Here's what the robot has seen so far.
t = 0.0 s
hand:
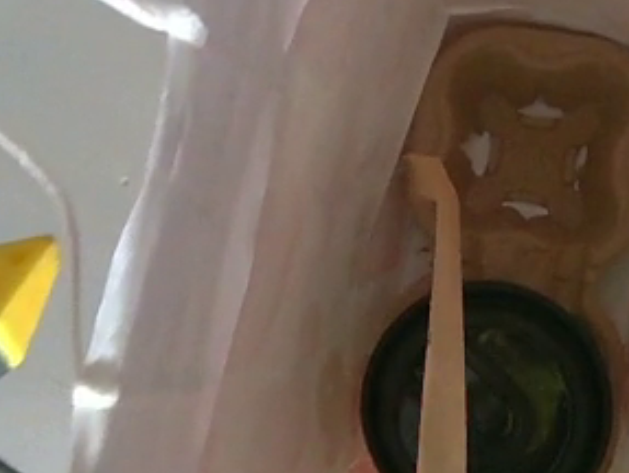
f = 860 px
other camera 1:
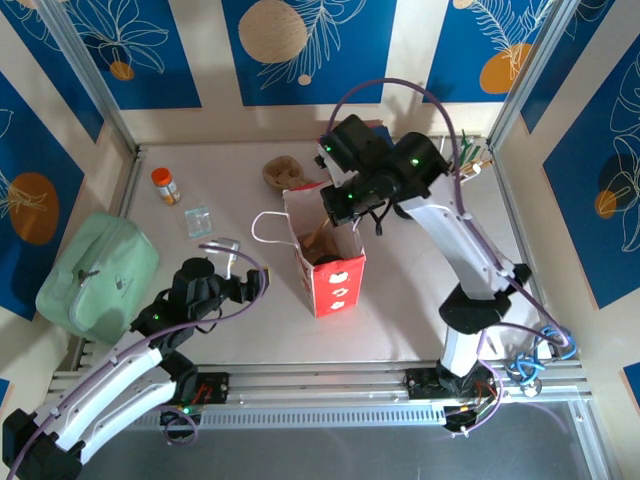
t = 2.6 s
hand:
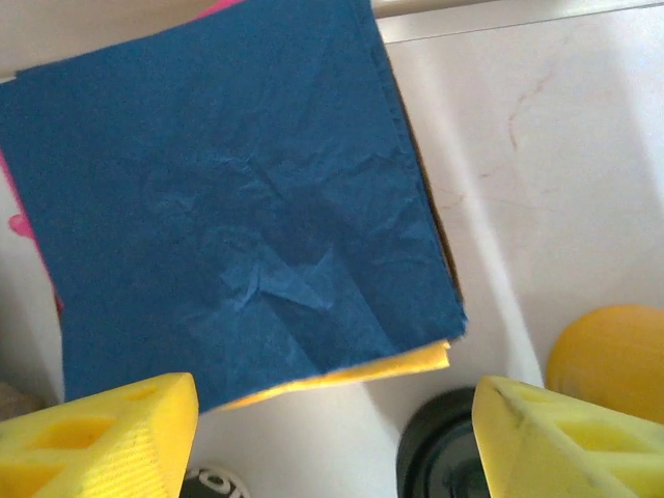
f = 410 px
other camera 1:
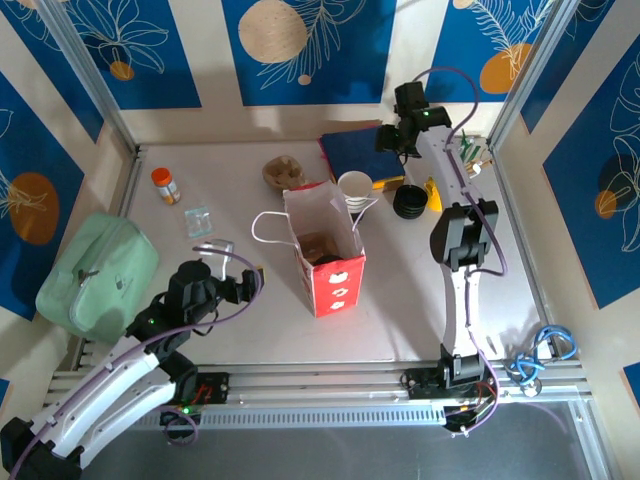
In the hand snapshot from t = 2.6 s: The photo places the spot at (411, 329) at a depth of 19.2 cm.
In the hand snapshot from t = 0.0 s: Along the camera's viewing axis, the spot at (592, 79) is 37.1 cm out.
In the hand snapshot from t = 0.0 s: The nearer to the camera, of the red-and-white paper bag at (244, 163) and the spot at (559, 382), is the red-and-white paper bag at (244, 163).
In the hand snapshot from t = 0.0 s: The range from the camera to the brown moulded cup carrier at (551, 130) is 40.4 cm.
